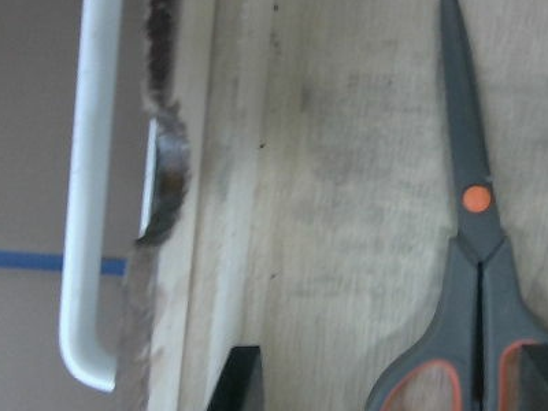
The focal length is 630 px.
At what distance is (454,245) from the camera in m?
0.221

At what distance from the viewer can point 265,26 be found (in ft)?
0.746

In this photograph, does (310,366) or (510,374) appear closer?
(510,374)

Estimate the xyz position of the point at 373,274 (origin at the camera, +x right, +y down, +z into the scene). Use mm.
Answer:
(37, 26, 235)

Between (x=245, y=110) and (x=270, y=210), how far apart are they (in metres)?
0.042

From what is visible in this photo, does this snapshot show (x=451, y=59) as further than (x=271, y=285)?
No

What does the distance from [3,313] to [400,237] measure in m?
0.254

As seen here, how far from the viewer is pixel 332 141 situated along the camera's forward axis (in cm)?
23.4

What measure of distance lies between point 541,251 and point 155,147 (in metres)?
0.139

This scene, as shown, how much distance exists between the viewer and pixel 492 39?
0.217 metres

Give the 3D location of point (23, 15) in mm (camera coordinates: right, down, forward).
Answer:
(-138, -105, 365)

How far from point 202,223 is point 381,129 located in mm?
74

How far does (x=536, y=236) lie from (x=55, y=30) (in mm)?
280

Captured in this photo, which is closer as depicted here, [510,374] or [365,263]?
[510,374]

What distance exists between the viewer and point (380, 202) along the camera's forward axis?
23.2 cm

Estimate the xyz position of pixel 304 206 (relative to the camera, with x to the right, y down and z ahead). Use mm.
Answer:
(12, 0, 239)

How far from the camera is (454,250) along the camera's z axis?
221 mm

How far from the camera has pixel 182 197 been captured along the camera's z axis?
0.199 meters

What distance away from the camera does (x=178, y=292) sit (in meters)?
0.201

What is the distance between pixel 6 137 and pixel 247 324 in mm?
204

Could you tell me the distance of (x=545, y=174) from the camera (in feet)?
0.715
